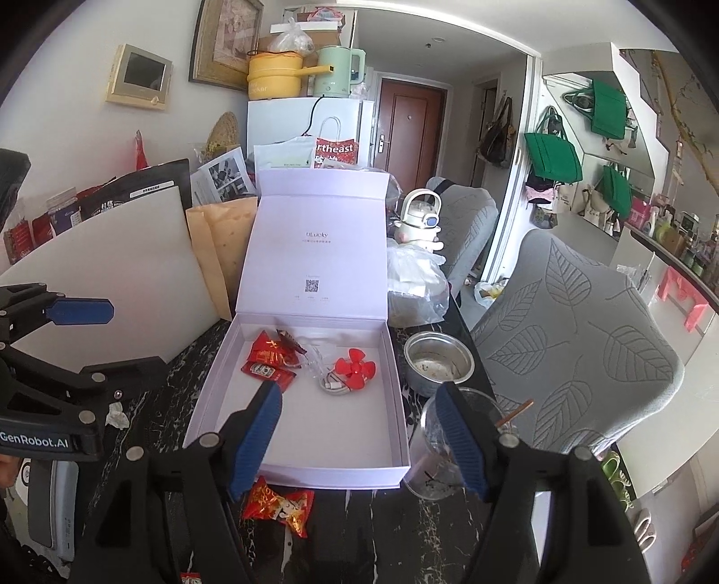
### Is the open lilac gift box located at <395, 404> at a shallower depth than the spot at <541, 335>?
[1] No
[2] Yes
[2] Yes

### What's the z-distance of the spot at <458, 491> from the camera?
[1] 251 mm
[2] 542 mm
[1] 251 mm

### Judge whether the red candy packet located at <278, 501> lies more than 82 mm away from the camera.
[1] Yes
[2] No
[1] Yes

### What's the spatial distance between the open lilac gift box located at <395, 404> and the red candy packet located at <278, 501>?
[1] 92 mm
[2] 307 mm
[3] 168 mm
[3] 168 mm

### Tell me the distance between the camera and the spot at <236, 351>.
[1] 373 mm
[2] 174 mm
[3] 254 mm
[1] 373 mm

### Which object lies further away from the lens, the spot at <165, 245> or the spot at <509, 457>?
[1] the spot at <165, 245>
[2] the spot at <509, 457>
[1] the spot at <165, 245>

